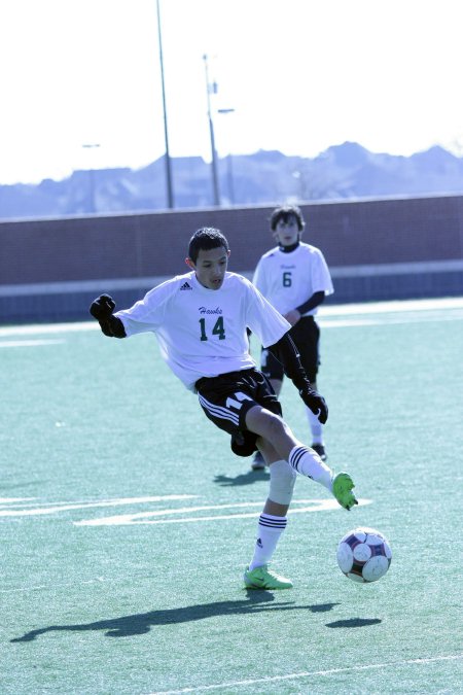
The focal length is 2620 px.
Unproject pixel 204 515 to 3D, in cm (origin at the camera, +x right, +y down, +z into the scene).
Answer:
(-18, 108, 1689)

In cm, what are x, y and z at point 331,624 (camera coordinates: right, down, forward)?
(42, 116, 1101)

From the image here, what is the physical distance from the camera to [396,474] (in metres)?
19.6

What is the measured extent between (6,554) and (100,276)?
5612cm

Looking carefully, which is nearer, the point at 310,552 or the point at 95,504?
the point at 310,552

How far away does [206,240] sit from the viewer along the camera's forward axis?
1289 cm

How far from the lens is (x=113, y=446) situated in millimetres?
23922

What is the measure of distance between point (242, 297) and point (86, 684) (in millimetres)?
4215

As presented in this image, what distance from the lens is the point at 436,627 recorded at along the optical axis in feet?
35.3

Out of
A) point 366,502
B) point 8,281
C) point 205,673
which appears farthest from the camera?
point 8,281

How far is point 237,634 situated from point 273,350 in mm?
3067

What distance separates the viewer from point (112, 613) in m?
11.9

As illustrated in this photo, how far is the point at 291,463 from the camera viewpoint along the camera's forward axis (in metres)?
12.1

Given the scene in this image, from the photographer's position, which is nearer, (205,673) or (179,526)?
(205,673)

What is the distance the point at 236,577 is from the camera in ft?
43.5

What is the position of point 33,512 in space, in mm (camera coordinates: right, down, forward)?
(-1328, 1104, 17562)

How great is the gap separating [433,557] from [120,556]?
6.13 feet

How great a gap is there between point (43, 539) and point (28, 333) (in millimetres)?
40749

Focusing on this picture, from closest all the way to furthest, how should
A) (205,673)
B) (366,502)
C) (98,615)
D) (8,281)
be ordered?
(205,673)
(98,615)
(366,502)
(8,281)

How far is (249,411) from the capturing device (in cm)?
1265

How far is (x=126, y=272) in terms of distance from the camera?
7087 centimetres

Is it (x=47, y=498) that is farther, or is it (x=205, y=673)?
(x=47, y=498)

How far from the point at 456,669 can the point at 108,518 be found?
25.1 feet
